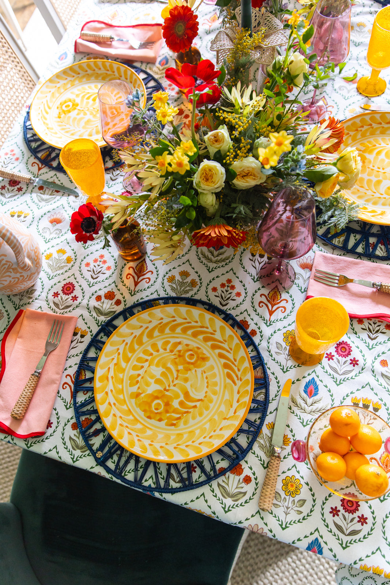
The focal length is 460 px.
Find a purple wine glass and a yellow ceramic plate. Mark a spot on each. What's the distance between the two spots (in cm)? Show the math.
Purple wine glass: at (286, 235), depth ≈ 77.9 cm
Yellow ceramic plate: at (173, 383), depth ≈ 82.8 cm
Offset across the image ≈ 32.2 cm
Depth offset = 82.8 - 77.9 = 4.9 cm
Distance = sqrt(offset across the image^2 + depth offset^2) = sqrt(32.2^2 + 4.9^2) = 32.6 cm
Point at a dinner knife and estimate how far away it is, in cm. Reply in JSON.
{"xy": [277, 449], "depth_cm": 76.2}
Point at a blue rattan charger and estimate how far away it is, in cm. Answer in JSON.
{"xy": [152, 468], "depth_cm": 77.5}
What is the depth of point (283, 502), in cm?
74.0
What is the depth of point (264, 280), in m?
0.915
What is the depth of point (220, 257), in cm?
94.9
